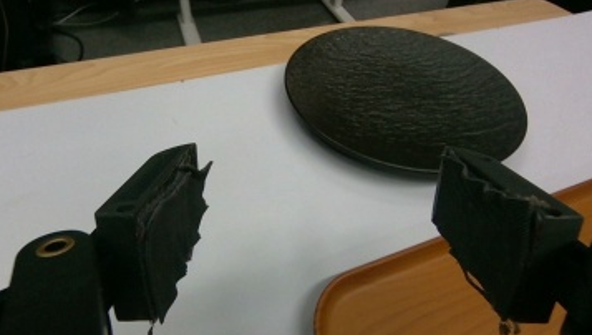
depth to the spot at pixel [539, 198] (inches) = 2.9
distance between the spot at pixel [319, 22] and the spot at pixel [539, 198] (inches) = 71.2
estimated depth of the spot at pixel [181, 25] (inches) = 63.7
